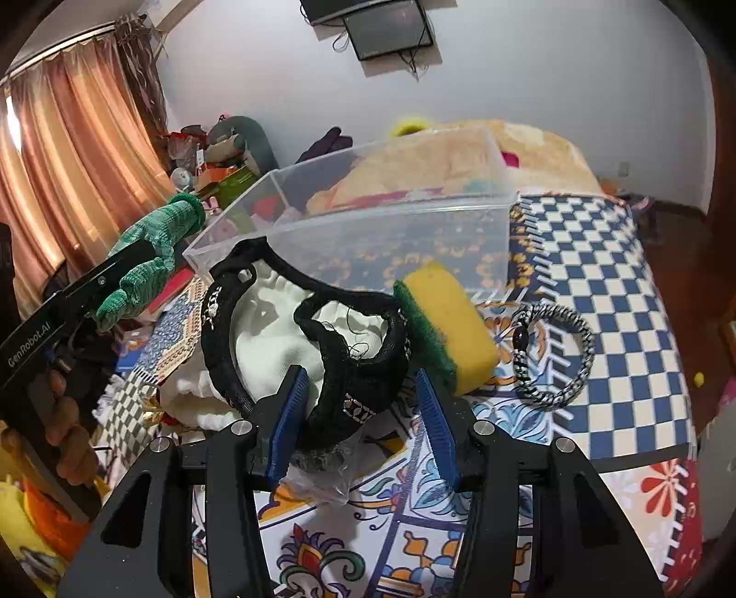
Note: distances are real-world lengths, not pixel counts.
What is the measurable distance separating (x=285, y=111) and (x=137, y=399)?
5.736 ft

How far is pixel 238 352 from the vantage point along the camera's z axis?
13.1 centimetres

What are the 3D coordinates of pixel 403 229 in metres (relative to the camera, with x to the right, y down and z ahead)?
(0.022, -0.037, 0.135)

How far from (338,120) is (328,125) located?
7.2cm

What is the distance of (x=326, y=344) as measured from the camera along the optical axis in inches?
4.18

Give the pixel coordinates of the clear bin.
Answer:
(368, 230)

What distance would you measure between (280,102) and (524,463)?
1.88 m

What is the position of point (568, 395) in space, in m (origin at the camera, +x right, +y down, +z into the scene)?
(0.101, 0.043, 0.105)

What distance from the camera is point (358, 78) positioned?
45.87 inches

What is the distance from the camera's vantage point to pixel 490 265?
136mm

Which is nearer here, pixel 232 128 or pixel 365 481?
pixel 365 481

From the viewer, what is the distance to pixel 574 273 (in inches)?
5.93

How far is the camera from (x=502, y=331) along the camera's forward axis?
146mm

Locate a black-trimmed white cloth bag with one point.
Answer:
(318, 341)

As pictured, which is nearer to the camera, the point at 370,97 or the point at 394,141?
the point at 394,141

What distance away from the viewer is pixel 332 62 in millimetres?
1115

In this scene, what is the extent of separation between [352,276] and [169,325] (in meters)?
0.26

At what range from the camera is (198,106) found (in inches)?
55.98

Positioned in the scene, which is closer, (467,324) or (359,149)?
(467,324)
